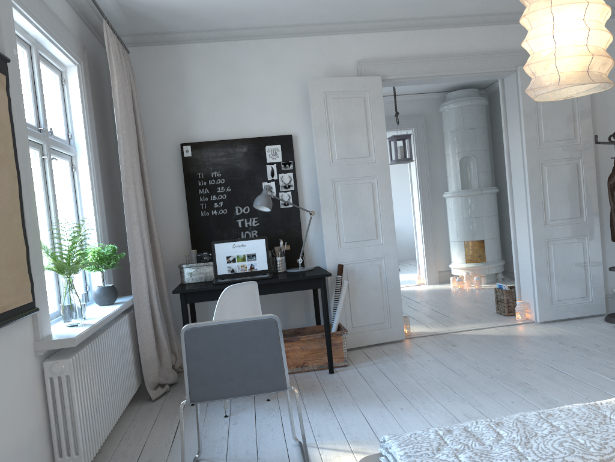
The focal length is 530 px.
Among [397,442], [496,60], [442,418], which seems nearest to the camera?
[397,442]

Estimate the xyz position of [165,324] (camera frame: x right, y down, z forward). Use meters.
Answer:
(-1.10, 0.65, 4.13)

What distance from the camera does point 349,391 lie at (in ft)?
11.7

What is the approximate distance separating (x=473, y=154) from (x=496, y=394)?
189 inches

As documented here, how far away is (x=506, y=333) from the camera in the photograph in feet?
15.4

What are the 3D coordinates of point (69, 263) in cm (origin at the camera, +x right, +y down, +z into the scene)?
(-122, 12, 273)

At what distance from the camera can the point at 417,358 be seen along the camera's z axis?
4.18m

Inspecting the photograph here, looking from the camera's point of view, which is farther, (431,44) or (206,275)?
(431,44)

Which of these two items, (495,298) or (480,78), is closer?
(480,78)

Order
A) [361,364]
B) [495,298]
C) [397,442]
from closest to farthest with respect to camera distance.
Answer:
[397,442] < [361,364] < [495,298]

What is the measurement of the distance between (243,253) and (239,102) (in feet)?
4.38

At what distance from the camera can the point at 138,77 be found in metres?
4.48

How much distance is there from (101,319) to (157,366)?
1092 millimetres

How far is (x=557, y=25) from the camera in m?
2.07

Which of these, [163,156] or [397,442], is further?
[163,156]

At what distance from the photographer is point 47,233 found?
302cm

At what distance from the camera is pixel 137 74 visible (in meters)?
4.47

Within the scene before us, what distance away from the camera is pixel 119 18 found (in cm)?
402

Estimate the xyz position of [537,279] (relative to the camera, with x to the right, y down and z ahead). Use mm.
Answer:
(2101, 353, 4870)

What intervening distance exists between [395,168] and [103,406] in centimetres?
988

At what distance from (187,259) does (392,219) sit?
1801 millimetres

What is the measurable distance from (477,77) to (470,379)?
2815mm

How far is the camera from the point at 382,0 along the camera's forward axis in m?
4.19
